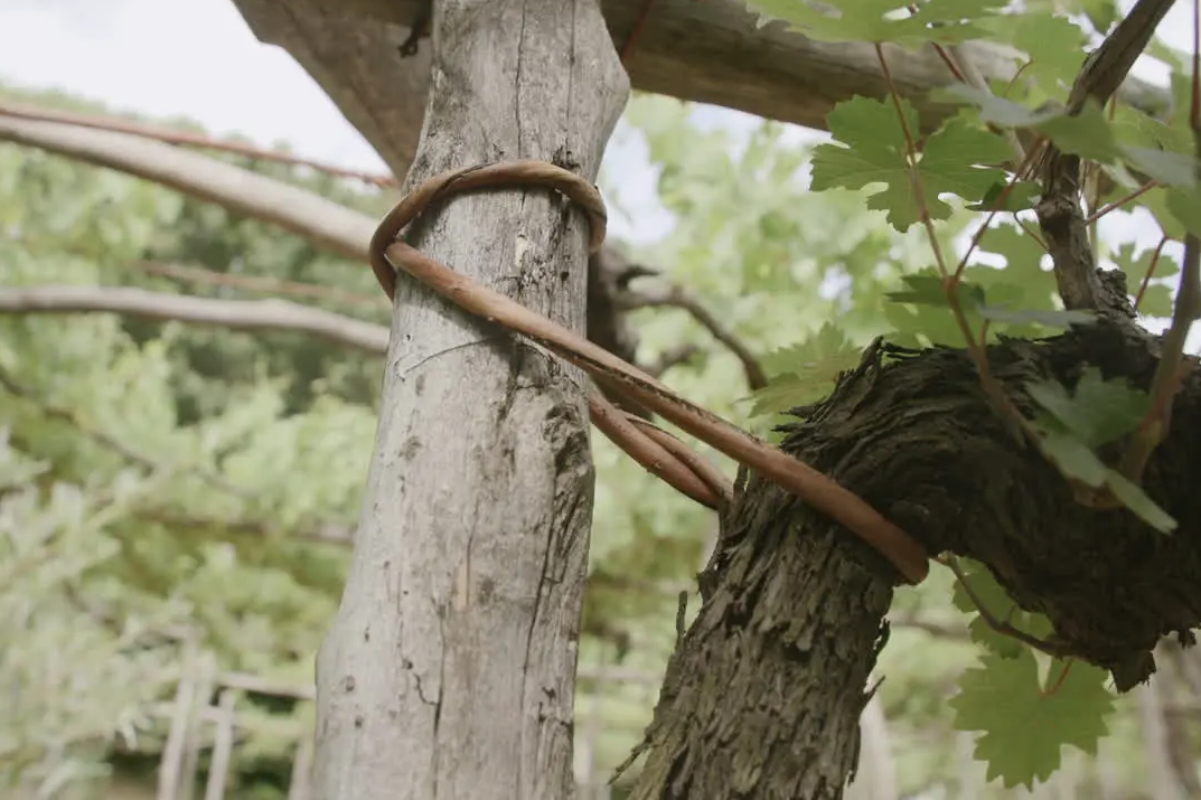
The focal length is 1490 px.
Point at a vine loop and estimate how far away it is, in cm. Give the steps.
Position in the image: (627, 375)
Edges: (404, 198), (920, 581)
Apparent size = √((920 − 404)² + (581 − 198)²) = 643 px
Actual size ≈ 33.0 cm
Distance from the camera = focal length × actual size / apparent size = 1490 × 33.0 / 643 = 76.5 cm
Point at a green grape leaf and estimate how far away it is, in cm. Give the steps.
Position in the image: (888, 157)
Edges: (815, 150), (1001, 172)
Apparent size = √((1001 − 815)² + (172 − 150)²) = 187 px
Actual size ≈ 10.1 cm
Distance from the camera = focal length × actual size / apparent size = 1490 × 10.1 / 187 = 80.5 cm
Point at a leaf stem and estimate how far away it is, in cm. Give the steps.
Position in the image: (951, 278)
Edges: (874, 45), (1017, 438)
Apparent size = √((1017 − 874)² + (438 − 45)²) = 418 px
Actual size ≈ 19.8 cm
Distance from the camera = focal length × actual size / apparent size = 1490 × 19.8 / 418 = 70.6 cm
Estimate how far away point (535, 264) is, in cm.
81.5
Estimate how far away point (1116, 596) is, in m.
0.764
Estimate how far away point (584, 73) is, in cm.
88.9
